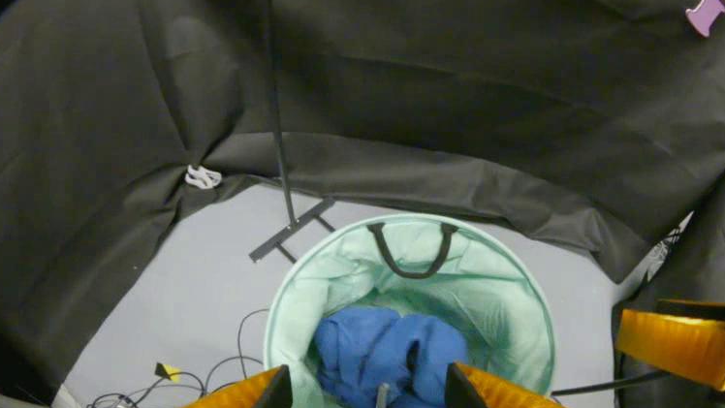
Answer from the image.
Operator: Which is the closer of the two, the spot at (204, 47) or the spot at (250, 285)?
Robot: spot at (204, 47)
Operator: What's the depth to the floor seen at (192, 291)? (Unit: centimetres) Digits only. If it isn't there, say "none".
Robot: 79.1
